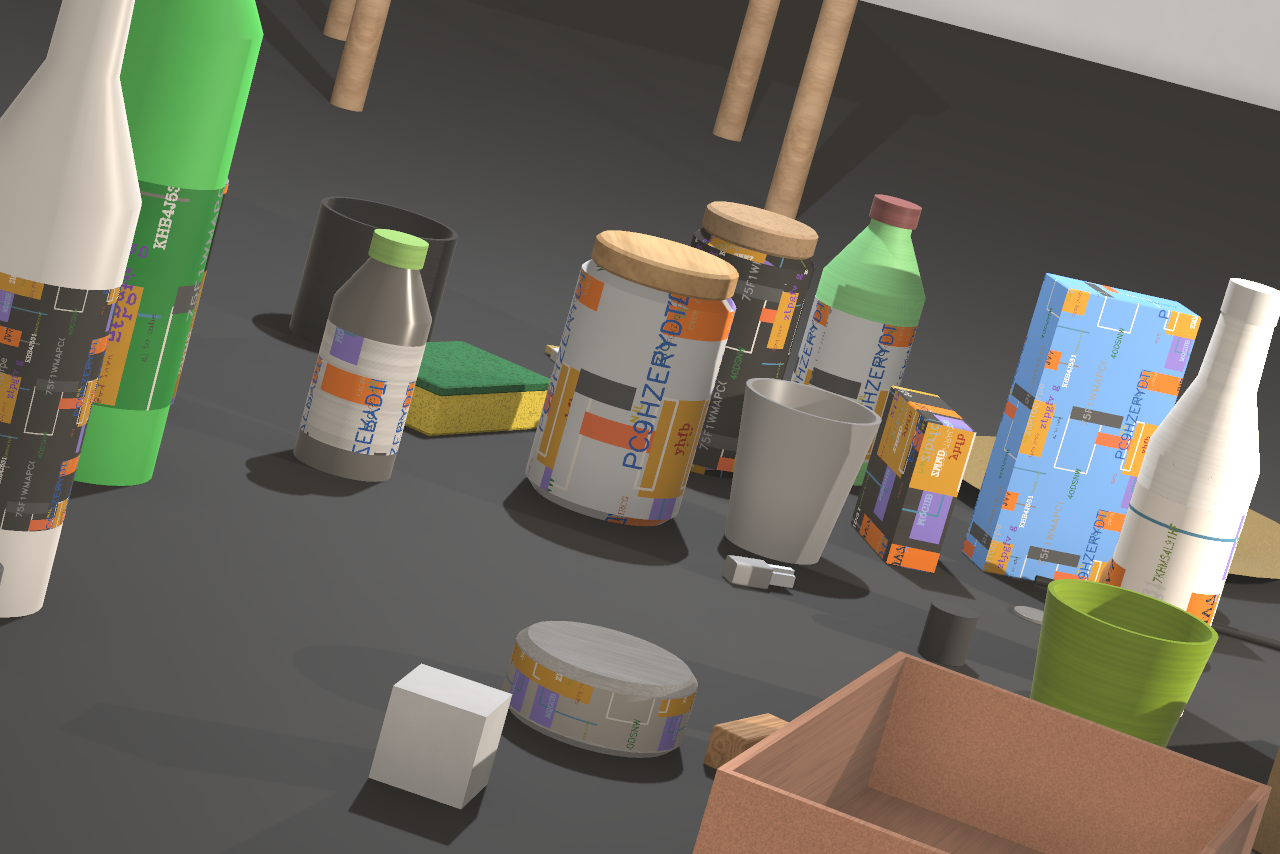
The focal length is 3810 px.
<question>What depth does the camera see the bottle seen at 1201,466 at, in cm?</question>
<answer>197 cm</answer>
<question>Based on this photo, what's the distance between the cap seen at 947,633 and the box seen at 1077,429, in cm?</question>
<answer>26 cm</answer>
<question>Estimate how far from the lens the cap seen at 947,633 is. (Unit: cm)</question>
<answer>199 cm</answer>
<question>What's the depth to the box seen at 1077,429, in cm?</question>
<answer>220 cm</answer>
<question>How far from the camera would you say the spot at pixel 428,471 is, in cm?</question>
<answer>209 cm</answer>
<question>quick check: the spot at pixel 836,561 or the spot at pixel 499,274 closer to cam?</question>
<answer>the spot at pixel 836,561</answer>
<question>please estimate depth for the spot at pixel 700,326
(Unit: cm)</question>
<answer>207 cm</answer>
<question>The bottle seen at 1201,466 is how far from the spot at pixel 700,326, in cm?</question>
<answer>29 cm</answer>
